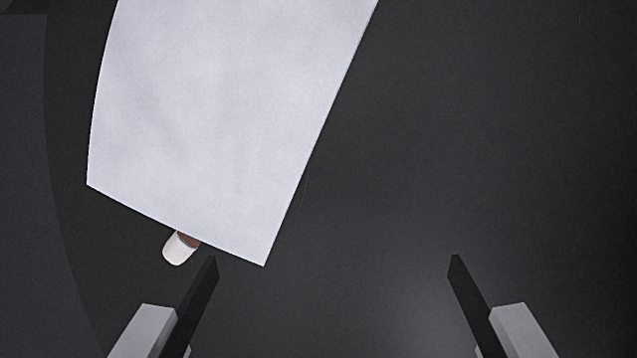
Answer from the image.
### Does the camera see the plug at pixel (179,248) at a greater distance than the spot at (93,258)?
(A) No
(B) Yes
(A) No

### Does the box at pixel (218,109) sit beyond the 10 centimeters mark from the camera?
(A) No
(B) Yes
(B) Yes

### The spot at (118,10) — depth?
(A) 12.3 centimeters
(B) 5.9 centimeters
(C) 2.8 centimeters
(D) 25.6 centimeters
(A) 12.3 centimeters

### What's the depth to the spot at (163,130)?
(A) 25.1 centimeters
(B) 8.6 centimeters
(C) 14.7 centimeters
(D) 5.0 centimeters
(C) 14.7 centimeters

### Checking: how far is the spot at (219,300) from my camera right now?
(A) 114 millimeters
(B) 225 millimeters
(B) 225 millimeters

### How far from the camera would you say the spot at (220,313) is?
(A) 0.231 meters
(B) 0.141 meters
(A) 0.231 meters

